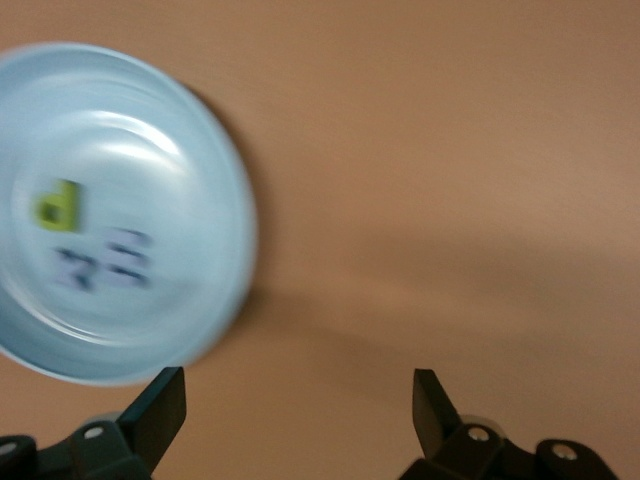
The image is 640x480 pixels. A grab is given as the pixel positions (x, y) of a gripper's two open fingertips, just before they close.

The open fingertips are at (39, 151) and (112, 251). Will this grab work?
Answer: No

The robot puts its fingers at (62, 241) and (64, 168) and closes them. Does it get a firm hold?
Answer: Yes

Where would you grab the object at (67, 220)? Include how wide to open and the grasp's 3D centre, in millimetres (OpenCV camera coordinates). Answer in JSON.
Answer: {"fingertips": [[26, 160], [97, 261]], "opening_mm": 75, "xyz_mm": [-165, -21, 244]}

